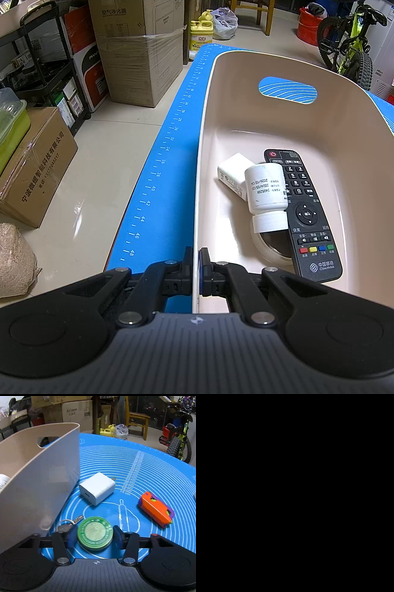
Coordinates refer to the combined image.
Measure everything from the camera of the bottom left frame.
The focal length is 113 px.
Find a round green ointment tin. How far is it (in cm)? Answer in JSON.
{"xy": [95, 532], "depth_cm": 13.2}
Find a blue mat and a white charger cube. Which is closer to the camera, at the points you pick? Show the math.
Blue mat: pixel (142, 464), depth ~ 28.6 cm
White charger cube: pixel (97, 488), depth ~ 18.9 cm
Depths: 18.9 < 28.6
Closer: white charger cube
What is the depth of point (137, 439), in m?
1.557
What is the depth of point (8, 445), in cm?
18.7
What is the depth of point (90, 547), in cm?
12.3
